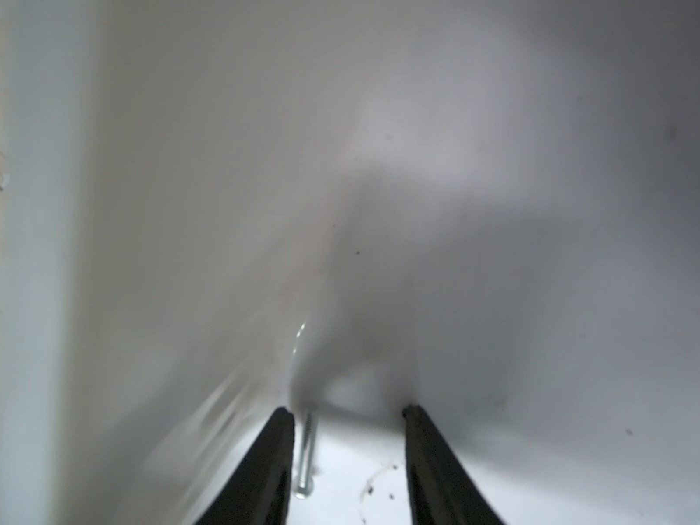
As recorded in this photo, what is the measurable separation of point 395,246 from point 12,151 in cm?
11.7

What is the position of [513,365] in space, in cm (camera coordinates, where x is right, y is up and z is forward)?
(4.5, -2.6, 8.3)

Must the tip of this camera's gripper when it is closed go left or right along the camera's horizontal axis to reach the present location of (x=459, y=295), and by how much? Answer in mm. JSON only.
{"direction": "right", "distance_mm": 33}

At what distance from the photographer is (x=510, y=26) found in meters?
0.06

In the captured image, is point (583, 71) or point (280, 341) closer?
point (583, 71)

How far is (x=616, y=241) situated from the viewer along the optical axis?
72mm

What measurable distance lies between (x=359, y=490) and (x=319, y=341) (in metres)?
0.05

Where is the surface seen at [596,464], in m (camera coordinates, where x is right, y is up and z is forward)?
(0.071, -0.055, 0.090)

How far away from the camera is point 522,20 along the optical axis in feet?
0.20

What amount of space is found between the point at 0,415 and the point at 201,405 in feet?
0.30

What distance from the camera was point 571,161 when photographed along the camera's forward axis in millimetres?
68

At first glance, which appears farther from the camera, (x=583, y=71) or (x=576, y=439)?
(x=576, y=439)

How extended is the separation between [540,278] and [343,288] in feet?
0.16

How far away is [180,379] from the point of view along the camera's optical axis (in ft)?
0.33

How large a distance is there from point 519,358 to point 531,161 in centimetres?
4.8

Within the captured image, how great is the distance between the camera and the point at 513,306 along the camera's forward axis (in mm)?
79

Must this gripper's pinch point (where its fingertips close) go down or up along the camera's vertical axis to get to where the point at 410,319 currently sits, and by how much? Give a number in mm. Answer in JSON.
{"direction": "up", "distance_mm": 34}

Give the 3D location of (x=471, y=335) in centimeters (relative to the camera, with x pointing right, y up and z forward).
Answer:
(3.3, -1.8, 8.2)

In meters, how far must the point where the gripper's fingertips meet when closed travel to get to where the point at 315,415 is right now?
0.008

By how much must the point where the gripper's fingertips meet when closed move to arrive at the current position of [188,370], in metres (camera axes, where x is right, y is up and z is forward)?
(-0.051, 0.015, 0.002)

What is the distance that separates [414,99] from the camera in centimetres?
6.9

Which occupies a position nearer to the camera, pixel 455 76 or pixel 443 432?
pixel 455 76

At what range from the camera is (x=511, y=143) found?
2.70 inches

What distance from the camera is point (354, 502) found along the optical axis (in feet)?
0.34

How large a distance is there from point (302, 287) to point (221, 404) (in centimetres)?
5.2
